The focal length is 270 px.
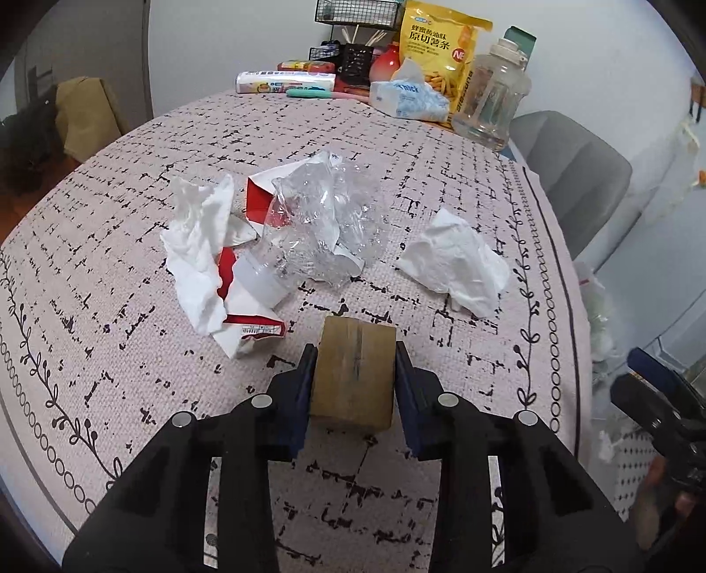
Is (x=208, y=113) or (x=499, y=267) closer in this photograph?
(x=499, y=267)

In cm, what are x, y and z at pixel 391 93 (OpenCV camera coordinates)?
(6.6, -32.3, 37.9)

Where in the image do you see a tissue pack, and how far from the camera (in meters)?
[406, 97], 0.374 meters

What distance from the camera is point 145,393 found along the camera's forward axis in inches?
3.88

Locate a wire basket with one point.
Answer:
[353,13]

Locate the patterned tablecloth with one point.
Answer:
[134,136]

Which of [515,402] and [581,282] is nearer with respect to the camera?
[515,402]

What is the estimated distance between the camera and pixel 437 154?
1.076ft

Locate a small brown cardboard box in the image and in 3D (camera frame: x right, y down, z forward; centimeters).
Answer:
(355, 370), at (0.1, 3.4, 10.3)

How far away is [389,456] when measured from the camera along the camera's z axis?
105 millimetres

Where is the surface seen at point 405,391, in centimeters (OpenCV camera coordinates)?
(1.8, 3.7, 8.7)

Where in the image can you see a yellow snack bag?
(441, 48)

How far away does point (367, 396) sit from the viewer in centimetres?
9.7

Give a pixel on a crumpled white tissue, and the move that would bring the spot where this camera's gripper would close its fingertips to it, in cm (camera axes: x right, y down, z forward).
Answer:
[454,264], offset (5.3, -4.4, 0.4)

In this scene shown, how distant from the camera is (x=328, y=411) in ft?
0.303

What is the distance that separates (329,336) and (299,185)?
0.075 metres

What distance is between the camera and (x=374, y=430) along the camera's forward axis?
9.8 centimetres

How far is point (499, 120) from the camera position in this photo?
1.256 feet

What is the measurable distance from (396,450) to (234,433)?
79 millimetres

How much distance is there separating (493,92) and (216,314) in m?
0.520

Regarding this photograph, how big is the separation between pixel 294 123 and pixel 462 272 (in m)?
0.314

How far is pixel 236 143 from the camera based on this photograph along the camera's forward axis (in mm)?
265

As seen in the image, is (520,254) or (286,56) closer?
(520,254)
